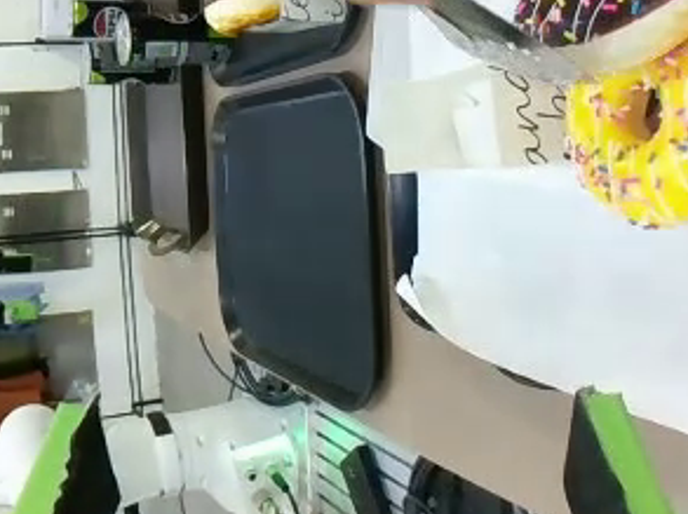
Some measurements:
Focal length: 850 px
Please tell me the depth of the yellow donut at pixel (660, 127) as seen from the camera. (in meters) It's about 0.326 meters away.
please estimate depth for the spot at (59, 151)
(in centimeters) Estimated at 410.0 centimeters.
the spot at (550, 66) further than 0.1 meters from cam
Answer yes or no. Yes.
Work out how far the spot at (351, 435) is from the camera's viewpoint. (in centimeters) 102.2 centimeters, roughly.
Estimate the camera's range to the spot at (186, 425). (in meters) Somewhere near 1.142 meters.
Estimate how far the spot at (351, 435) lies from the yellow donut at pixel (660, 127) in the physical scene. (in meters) Looks like 0.756 meters.
